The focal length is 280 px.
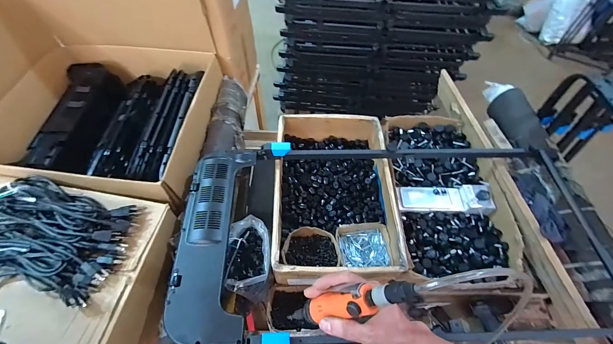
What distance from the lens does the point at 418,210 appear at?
89.8 cm

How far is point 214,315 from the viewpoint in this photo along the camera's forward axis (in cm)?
58.3

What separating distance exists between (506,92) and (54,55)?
165.3 cm

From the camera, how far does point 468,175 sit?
0.966 metres

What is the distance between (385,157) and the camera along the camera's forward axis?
883 mm

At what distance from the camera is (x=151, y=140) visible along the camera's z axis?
83.0 centimetres

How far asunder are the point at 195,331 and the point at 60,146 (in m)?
0.733

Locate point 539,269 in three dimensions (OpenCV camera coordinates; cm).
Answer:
(65.1, 27.2, 78.7)

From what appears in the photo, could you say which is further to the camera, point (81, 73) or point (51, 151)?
point (81, 73)

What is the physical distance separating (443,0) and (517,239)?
5.989 ft

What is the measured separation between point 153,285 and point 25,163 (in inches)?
22.83

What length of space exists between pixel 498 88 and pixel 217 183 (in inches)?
43.95

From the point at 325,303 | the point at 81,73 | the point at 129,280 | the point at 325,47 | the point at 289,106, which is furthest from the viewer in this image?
the point at 289,106

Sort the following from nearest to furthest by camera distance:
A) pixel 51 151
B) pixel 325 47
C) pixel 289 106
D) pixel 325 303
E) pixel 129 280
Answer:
pixel 325 303
pixel 129 280
pixel 51 151
pixel 325 47
pixel 289 106

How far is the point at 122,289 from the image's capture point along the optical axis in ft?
1.964

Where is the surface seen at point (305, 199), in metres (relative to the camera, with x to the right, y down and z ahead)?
(-0.003, 0.091, 0.926)

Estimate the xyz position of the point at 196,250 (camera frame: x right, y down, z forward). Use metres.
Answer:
(-0.257, 0.183, 0.648)

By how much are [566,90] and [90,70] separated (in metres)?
1.714

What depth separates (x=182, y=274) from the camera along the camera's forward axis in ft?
2.033

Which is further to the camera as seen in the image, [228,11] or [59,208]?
[228,11]

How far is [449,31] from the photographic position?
6.129 feet

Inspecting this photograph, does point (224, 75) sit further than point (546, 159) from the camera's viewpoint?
Yes

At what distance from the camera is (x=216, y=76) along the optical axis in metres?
1.004
